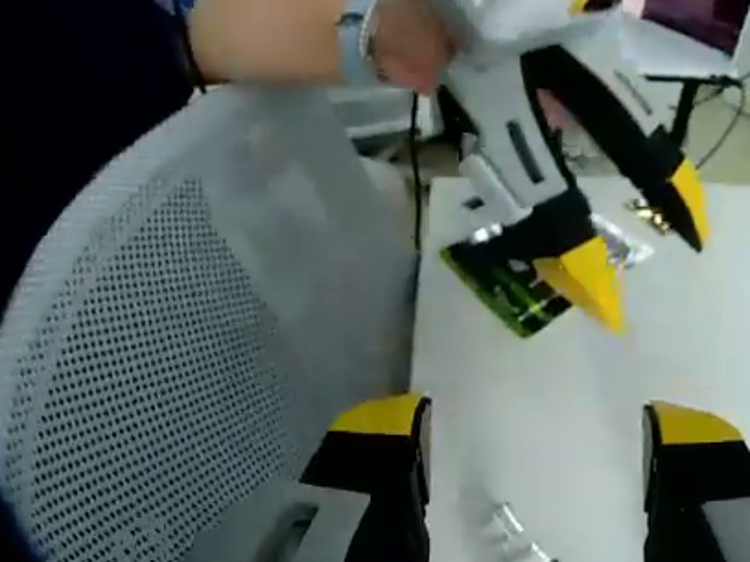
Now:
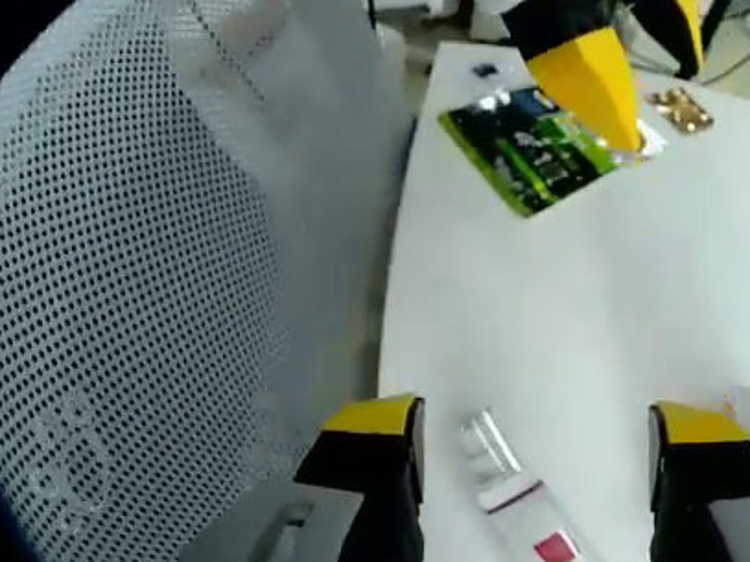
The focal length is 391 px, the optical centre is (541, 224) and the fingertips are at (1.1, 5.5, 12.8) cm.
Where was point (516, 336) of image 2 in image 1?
[526, 439]
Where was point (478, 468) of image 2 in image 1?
[500, 552]
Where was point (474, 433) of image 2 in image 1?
[495, 524]
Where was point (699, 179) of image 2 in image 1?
[683, 275]
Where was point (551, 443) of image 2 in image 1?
[565, 526]
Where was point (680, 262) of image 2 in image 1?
[671, 354]
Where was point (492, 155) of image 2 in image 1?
[491, 285]
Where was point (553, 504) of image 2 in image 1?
out of view
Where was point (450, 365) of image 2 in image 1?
[469, 469]
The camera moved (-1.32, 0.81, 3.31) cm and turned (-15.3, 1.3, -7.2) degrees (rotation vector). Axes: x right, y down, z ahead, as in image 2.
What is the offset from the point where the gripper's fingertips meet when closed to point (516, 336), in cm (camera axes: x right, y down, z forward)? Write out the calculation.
Match in image 1: (526, 439)
Lens distortion: too large to triangulate
Depth by eye ≈ 19.8 cm
Right of the camera = (x − centre x) × depth ÷ focal length = (516 − 541) × 19.8 ÷ 391 = -1.3 cm
Down from the camera = (y − centre y) × depth ÷ focal length = (336 − 224) × 19.8 ÷ 391 = 5.7 cm
From the fingertips = (right, down, depth) − fingertips = (-1.3, 5.7, 19.8) − (1.1, 5.5, 12.8) = (-2.4, 0.2, 7.0) cm
Would closing now pinch that exact spot? no
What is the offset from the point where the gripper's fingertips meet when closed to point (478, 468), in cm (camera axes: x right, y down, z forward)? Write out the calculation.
Match in image 1: (500, 552)
Lens distortion: too large to triangulate
Depth by eye ≈ 13.5 cm
Right of the camera ≈ -2.6 cm
Down from the camera ≈ 9.9 cm
From the fingertips = (right, down, depth) − fingertips = (-2.6, 9.9, 13.5) − (1.1, 5.5, 12.8) = (-3.7, 4.4, 0.7) cm
Would closing now pinch that exact spot? no
